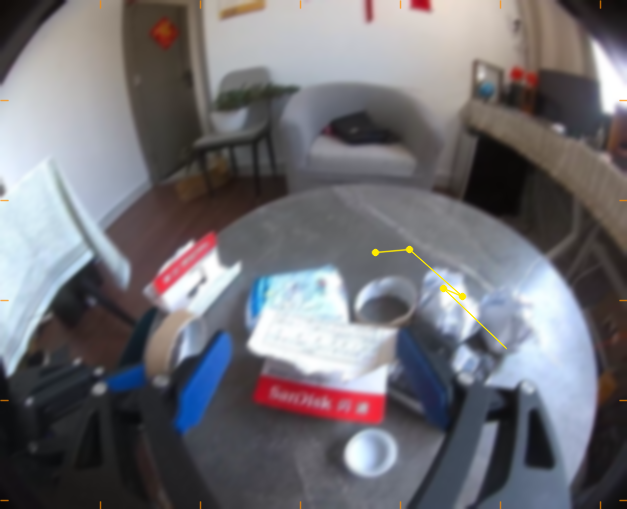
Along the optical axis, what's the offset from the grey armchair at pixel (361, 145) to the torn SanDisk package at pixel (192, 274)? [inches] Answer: Approximately -32.1 in.
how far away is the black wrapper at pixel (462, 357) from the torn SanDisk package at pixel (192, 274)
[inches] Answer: Approximately 8.7 in.
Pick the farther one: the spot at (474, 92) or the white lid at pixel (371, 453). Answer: The spot at (474, 92).
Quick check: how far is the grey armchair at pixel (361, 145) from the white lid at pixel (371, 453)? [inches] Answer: Approximately 45.0 in.
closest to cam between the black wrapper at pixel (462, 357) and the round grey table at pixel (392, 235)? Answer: The black wrapper.
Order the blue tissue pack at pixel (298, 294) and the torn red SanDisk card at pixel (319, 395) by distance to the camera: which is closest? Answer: The torn red SanDisk card.
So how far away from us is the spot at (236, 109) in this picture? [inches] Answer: Approximately 41.4 in.
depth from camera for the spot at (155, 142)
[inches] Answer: Approximately 67.2 in.
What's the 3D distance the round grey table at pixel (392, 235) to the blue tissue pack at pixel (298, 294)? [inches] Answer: Approximately 5.7 in.
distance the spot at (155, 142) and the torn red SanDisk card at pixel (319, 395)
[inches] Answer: Approximately 98.5 in.
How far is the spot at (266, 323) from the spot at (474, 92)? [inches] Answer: Approximately 69.3 in.
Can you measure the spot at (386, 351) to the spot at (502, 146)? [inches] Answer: Approximately 61.2 in.
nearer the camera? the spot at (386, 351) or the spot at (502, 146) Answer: The spot at (386, 351).
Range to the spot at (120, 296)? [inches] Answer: Approximately 34.5 in.
